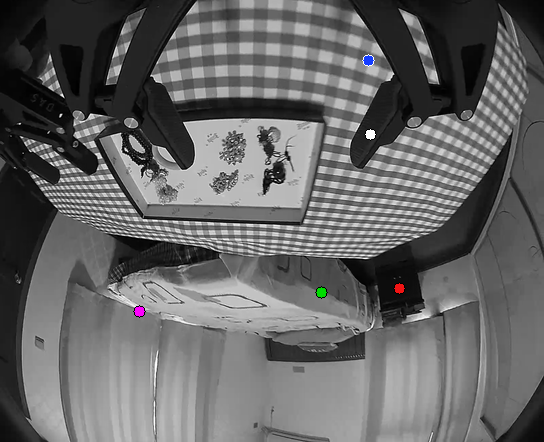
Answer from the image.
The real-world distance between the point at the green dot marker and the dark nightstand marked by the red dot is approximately 127 centimeters.
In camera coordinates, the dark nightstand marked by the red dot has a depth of 170 centimeters.
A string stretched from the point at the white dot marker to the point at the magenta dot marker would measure 190 centimeters.
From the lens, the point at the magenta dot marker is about 138 centimeters away.
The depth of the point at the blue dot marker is 16 centimeters.
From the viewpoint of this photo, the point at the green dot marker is 97 centimeters away.
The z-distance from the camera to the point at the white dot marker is 9 centimeters.
